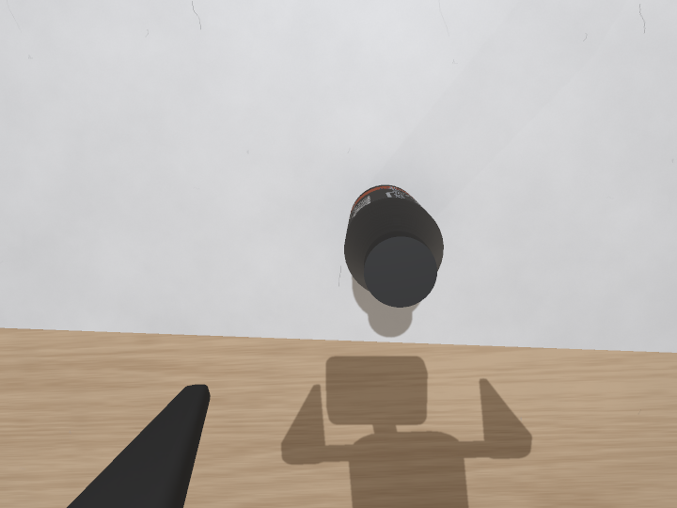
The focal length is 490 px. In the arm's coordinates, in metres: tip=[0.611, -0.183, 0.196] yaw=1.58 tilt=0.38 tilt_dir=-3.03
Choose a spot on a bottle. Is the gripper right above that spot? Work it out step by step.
Bottle: pixel (394, 253)
Where the gripper would land: (408, 270)
Gap right in the picture ≈ -0.006 m
Gap up in the picture ≈ 0.007 m
Picture right, in the arm's axes = (cos(yaw), sin(yaw)) = (cos(1.58), sin(1.58)) = (-0.009, 1.000)
Picture up, in the arm's axes = (-sin(yaw), cos(yaw)) = (-1.000, -0.009)
Move = gap right · picture right + gap up · picture up = -0.006 · (-0.009, 1.000) + 0.007 · (-1.000, -0.009) = (-0.007, -0.006) m
New position = tip + move = (0.611, -0.183) + (-0.007, -0.006) = (0.604, -0.189) m
Distance to move = √((-0.007)² + (-0.006)²) = 0.009 m
Lined up (within 0.02 m)? 0.009 < 0.02, so yes
